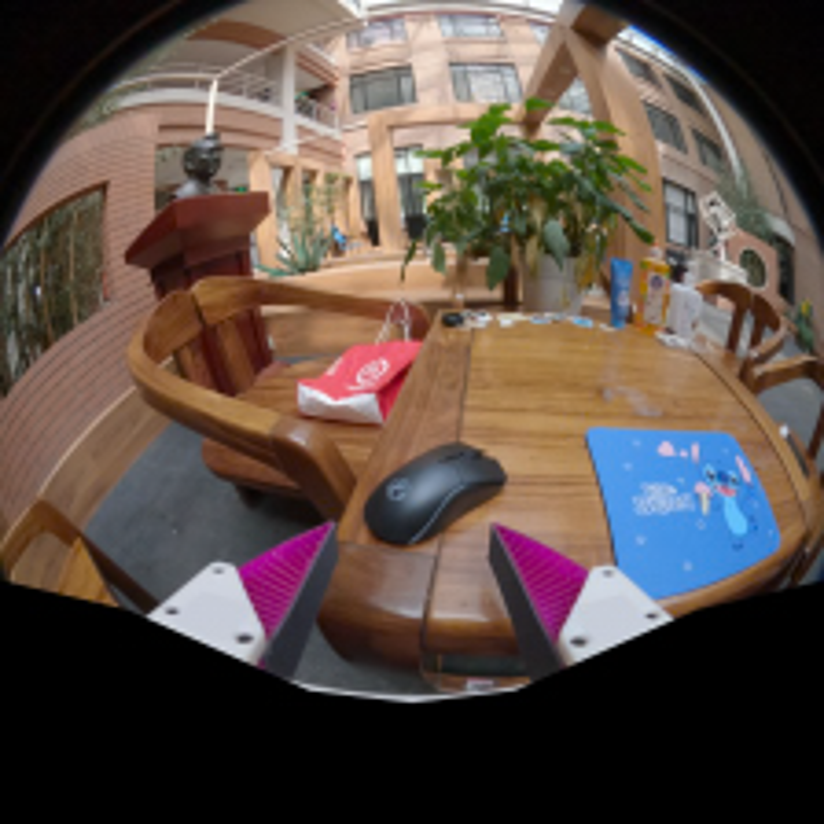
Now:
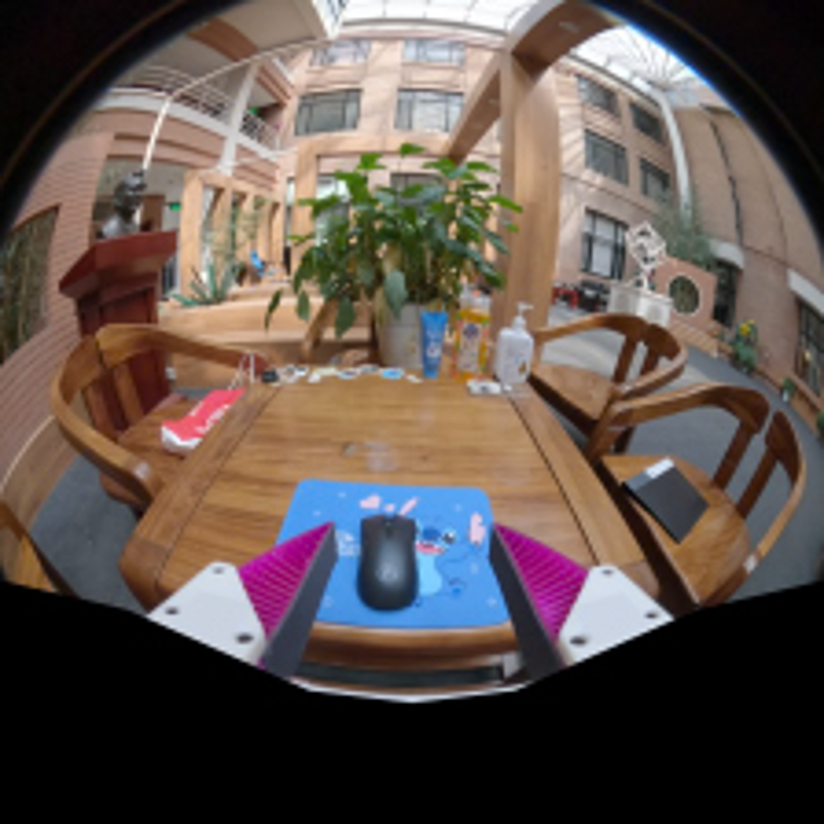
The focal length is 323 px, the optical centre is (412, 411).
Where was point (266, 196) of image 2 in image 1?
[338, 172]
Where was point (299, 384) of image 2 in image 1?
[492, 328]
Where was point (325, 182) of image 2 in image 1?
[398, 155]
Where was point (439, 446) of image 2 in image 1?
[678, 393]
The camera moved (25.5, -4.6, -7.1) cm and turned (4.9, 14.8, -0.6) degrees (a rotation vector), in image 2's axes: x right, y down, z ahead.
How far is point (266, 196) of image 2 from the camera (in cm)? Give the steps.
Same point in image 1: (338, 172)
Lens distortion: too large to triangulate
Estimated depth ≈ 562.9 cm
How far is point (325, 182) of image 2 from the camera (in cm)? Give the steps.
Same point in image 1: (398, 155)
Lens distortion: too large to triangulate
Estimated depth ≈ 548.1 cm
